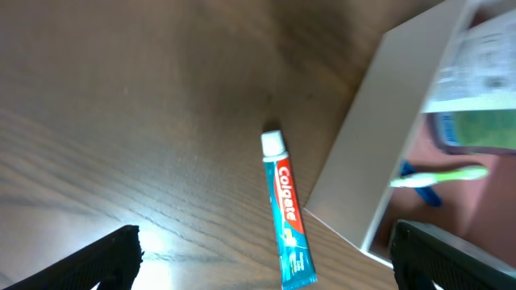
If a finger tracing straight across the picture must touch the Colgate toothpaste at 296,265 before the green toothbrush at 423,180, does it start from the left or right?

left

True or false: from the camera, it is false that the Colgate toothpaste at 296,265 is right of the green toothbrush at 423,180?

true

